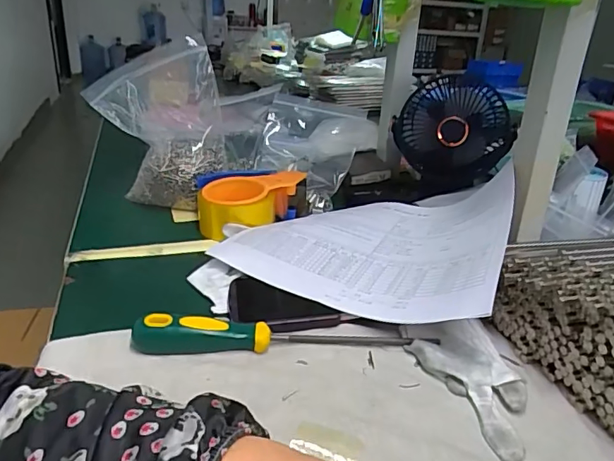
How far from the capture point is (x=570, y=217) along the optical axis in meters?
0.54

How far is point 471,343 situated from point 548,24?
28.9 cm

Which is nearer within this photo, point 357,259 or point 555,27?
point 555,27

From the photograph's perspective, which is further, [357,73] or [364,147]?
[357,73]

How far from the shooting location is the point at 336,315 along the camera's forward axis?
0.44m

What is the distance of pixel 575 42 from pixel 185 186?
45.9 cm

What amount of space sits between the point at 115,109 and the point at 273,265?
33.7 cm

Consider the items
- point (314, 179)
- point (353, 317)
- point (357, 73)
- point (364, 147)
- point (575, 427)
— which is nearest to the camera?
point (575, 427)

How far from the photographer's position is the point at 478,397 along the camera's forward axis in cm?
36.7

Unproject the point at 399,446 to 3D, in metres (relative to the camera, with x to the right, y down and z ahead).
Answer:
(0.063, 0.145, 0.333)

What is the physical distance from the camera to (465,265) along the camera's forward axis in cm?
42.9

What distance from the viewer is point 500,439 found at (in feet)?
1.10

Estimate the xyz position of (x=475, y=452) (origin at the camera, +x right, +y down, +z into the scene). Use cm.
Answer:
(11.3, 14.9, 33.1)

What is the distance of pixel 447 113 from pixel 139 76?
1.361 feet

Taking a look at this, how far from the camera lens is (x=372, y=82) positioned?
1.41m

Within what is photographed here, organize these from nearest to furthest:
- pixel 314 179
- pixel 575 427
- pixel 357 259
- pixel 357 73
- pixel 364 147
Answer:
pixel 575 427, pixel 357 259, pixel 314 179, pixel 364 147, pixel 357 73

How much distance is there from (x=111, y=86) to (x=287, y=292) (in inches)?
15.07

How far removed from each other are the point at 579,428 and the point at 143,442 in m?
0.30

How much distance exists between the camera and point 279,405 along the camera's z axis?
0.36m

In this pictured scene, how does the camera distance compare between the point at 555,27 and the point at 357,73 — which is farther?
the point at 357,73

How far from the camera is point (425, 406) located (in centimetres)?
36.7

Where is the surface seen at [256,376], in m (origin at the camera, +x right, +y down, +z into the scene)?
(-0.038, 0.112, 0.382)

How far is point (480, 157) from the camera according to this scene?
685 millimetres
